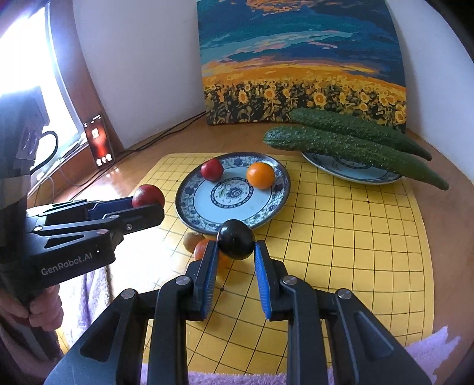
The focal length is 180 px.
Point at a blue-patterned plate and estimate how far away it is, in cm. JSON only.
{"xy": [204, 203], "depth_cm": 23.0}
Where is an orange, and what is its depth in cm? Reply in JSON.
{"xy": [260, 174], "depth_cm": 20.8}
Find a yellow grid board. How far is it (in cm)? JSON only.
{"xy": [338, 233], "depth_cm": 16.9}
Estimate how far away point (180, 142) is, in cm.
40.8
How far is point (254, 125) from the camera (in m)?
0.387
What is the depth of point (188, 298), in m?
0.070
